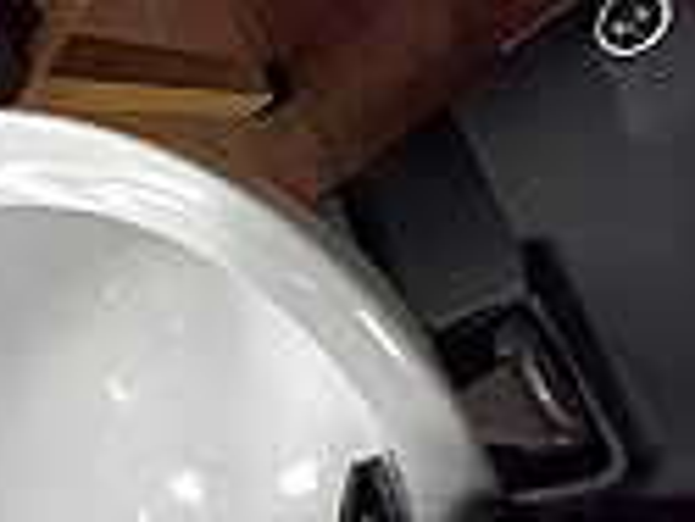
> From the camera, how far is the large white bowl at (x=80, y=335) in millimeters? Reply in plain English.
I'd say 160 millimetres.
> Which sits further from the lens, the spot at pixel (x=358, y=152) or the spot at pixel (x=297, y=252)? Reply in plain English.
The spot at pixel (x=358, y=152) sits farther back.
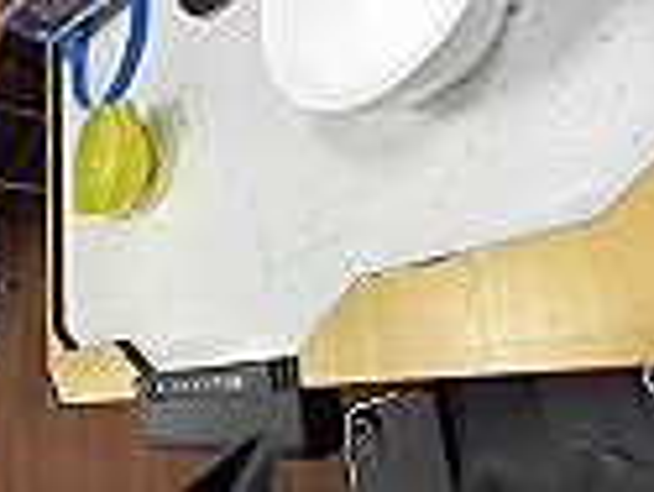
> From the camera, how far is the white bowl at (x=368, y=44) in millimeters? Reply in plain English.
I'd say 302 millimetres.
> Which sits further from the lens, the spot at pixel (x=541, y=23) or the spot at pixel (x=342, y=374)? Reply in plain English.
The spot at pixel (x=342, y=374) sits farther back.
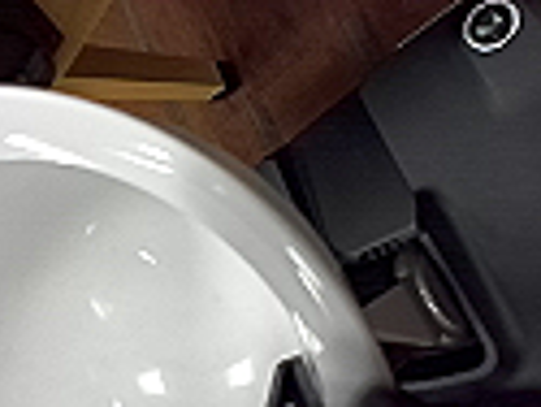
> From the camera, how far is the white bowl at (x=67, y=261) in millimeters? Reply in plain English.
I'd say 160 millimetres.
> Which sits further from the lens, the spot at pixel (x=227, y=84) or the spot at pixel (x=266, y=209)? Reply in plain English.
The spot at pixel (x=227, y=84) sits farther back.
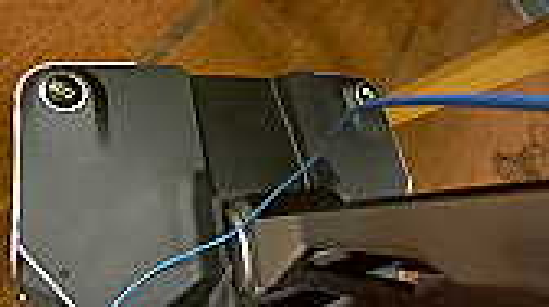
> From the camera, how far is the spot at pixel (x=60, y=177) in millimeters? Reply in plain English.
I'd say 374 millimetres.
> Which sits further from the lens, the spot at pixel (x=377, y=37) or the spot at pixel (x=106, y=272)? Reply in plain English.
The spot at pixel (x=377, y=37) sits farther back.
